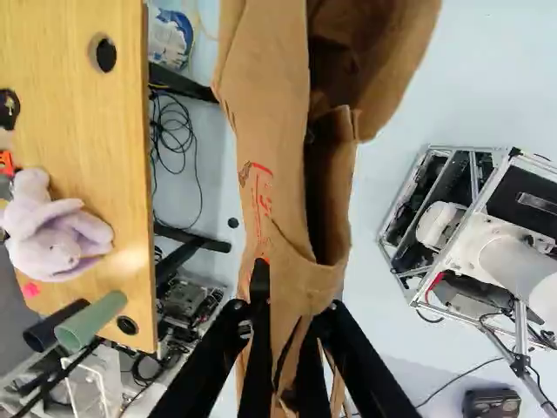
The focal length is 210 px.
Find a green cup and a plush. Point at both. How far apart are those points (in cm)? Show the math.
Green cup: pixel (80, 328), depth: about 53.5 cm
Plush: pixel (57, 239), depth: about 48.7 cm
Gap in the image plane: about 24.2 cm
Depth gap = 53.5 - 48.7 = 4.8 cm
Total distance = sqrt(gap in the image plane^2 + depth gap^2) = sqrt(24.2^2 + 4.8^2) = 24.7 cm
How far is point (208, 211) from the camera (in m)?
1.324
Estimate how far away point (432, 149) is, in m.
0.932
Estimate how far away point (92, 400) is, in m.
0.931
